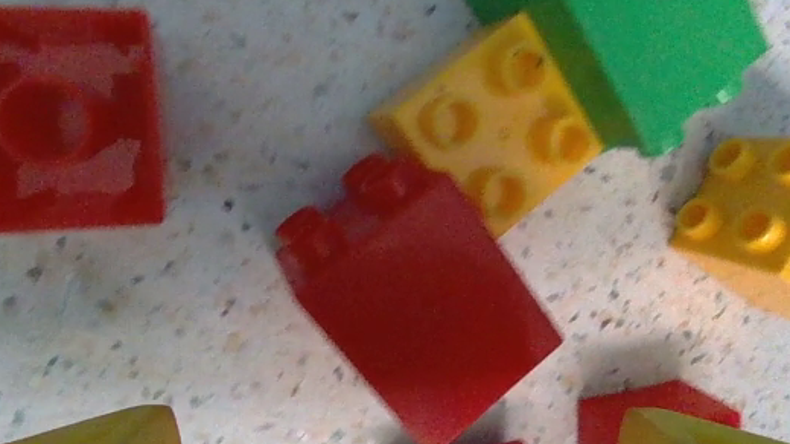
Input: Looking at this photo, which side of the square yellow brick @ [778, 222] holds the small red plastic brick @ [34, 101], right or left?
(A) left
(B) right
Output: A
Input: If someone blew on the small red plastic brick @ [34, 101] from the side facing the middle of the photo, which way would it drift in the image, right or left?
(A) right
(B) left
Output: B
